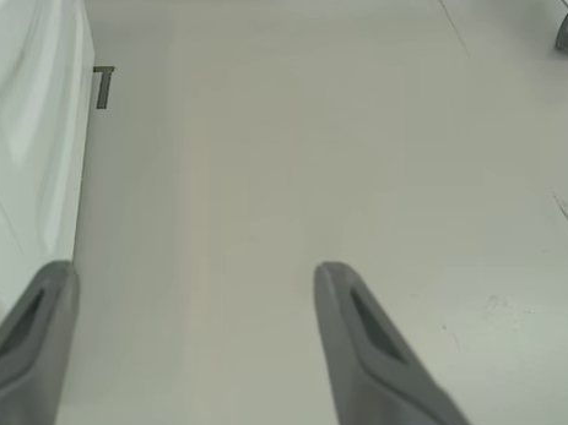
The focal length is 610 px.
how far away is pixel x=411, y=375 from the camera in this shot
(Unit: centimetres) 8.2
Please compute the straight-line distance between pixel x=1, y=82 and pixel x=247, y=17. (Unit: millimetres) 539
